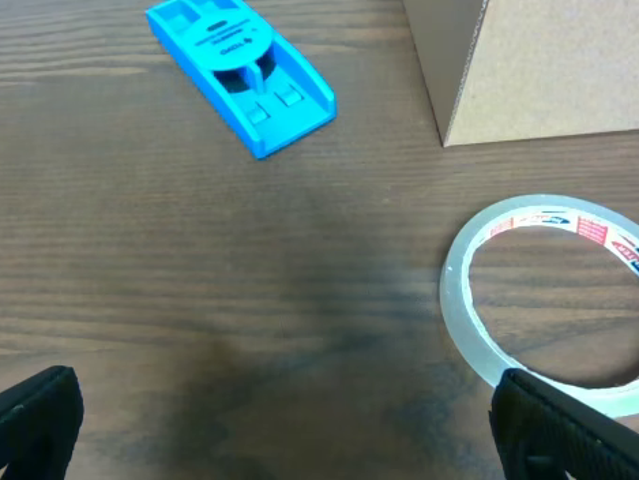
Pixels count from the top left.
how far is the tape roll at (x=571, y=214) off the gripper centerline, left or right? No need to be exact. Right 0.13 m
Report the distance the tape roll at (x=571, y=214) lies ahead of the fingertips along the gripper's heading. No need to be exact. 0.11 m
